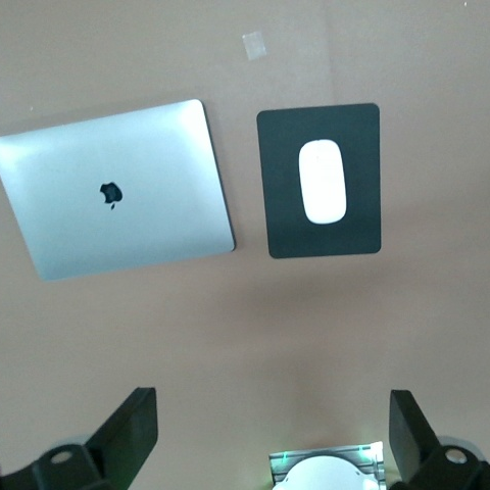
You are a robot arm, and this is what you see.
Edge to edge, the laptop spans 8.3 in.
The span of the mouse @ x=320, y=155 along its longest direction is 4.6 in.
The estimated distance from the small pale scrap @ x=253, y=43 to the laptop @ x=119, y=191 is 10.6 in.
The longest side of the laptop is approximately 12.0 in.
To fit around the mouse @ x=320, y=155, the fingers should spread 2.5 in.
